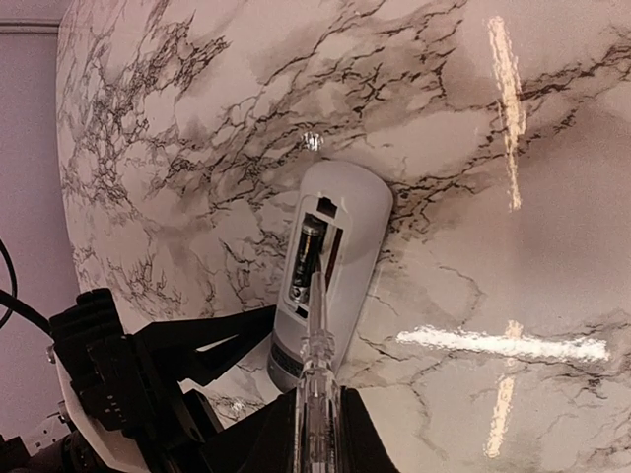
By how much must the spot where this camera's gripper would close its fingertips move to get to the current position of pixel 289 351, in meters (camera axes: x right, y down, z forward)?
(-0.012, 0.012, 0.082)

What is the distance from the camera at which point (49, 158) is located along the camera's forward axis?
0.562 meters

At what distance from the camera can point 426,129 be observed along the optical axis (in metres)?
0.132

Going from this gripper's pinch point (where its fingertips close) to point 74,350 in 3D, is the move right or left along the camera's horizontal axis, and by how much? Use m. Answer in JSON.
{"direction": "left", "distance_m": 0.072}

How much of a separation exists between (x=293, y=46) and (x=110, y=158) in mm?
278

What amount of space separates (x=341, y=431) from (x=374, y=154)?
11.6cm

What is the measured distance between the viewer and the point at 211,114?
0.698 feet

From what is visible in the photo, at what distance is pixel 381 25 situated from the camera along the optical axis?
0.433 feet

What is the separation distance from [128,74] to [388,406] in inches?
14.22

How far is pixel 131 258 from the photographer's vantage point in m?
0.341

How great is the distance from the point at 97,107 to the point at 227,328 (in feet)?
1.154

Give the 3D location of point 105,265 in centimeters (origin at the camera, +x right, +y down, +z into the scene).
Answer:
(-28.2, 4.4, 41.5)

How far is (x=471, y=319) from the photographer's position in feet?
0.441

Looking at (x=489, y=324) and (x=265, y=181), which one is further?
(x=265, y=181)

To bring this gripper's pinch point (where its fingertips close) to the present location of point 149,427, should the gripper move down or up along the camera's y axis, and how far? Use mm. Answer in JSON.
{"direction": "down", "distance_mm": 40}

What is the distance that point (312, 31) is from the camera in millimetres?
154

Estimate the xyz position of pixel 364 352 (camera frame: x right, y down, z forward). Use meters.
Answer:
(0.030, 0.063, 0.173)

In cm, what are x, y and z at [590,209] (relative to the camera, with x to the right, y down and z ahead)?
(10.5, -0.9, 9.6)

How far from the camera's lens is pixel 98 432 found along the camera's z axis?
3.57 inches

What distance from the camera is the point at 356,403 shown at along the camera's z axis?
8.3 centimetres

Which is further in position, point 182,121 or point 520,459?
point 182,121

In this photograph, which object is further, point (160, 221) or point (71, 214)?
point (71, 214)

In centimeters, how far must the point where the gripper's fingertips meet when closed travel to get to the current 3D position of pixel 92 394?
6.9

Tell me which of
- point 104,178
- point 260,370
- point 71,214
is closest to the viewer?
point 260,370

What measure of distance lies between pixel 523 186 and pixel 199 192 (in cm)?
20.3

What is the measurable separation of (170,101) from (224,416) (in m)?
0.285

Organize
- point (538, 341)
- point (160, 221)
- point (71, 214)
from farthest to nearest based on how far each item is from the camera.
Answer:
point (71, 214) > point (160, 221) > point (538, 341)
